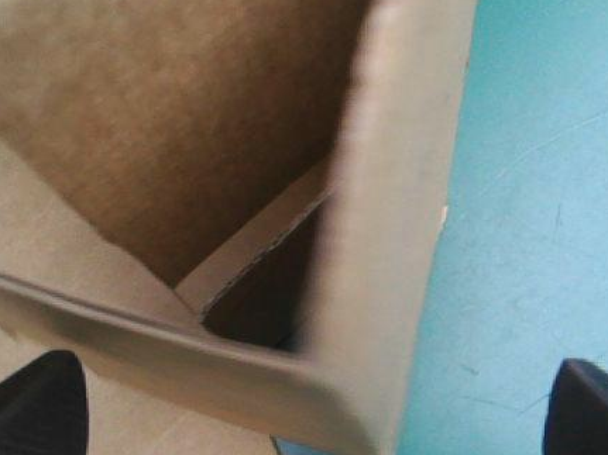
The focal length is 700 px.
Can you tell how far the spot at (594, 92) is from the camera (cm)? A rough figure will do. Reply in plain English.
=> Measured from the camera, the spot at (594, 92) is 27 centimeters away.
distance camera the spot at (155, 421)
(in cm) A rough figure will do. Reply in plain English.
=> The depth of the spot at (155, 421) is 25 centimeters.
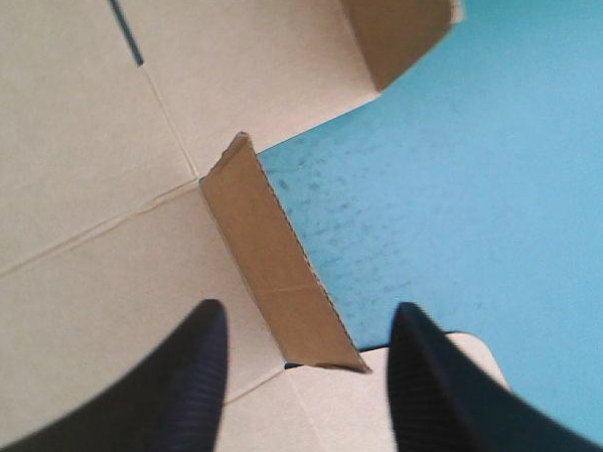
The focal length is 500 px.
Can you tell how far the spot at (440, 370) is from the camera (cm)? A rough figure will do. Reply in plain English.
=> Measured from the camera, the spot at (440, 370) is 9 centimeters away.
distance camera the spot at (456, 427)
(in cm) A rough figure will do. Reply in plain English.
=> The depth of the spot at (456, 427) is 7 centimeters.
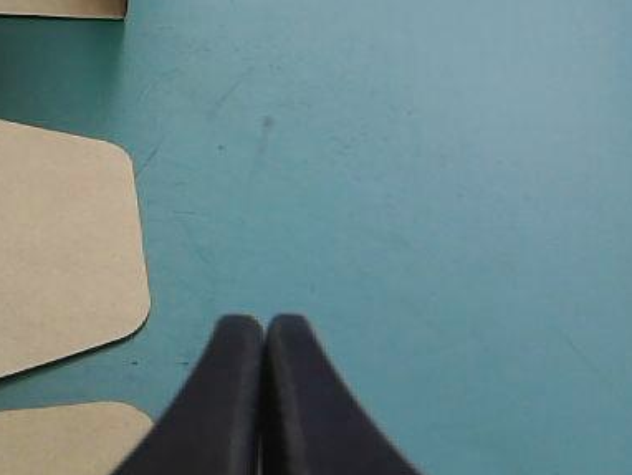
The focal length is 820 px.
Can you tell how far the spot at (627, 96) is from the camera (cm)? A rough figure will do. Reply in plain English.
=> Measured from the camera, the spot at (627, 96) is 55 centimeters away.
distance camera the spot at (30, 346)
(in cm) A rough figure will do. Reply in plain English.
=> The depth of the spot at (30, 346) is 31 centimeters.
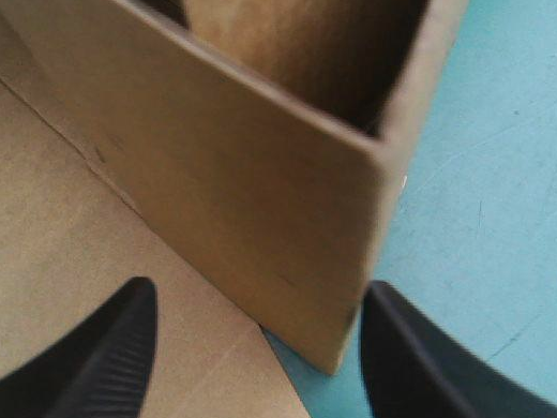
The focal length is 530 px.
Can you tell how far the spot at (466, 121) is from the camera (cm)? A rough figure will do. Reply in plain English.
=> Measured from the camera, the spot at (466, 121) is 26 centimeters away.
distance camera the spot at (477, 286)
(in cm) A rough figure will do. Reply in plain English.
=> The depth of the spot at (477, 286) is 23 centimeters.
